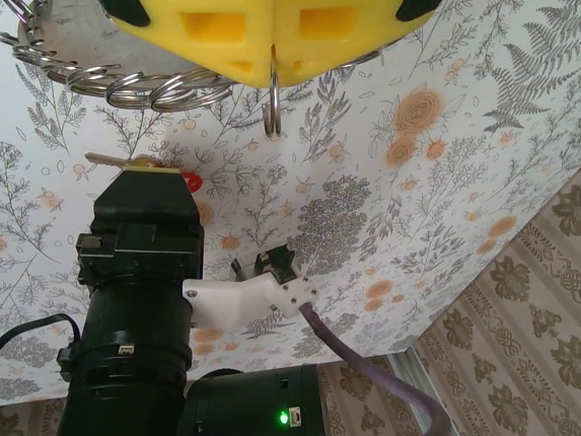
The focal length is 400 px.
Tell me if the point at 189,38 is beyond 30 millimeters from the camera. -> Yep.
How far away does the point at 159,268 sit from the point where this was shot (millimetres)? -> 208 millimeters.
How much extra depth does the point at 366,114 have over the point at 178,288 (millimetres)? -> 113 millimeters.
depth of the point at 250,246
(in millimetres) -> 412 millimeters.
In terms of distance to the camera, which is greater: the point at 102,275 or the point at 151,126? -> The point at 151,126.
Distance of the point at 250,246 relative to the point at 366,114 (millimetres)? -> 177 millimeters.
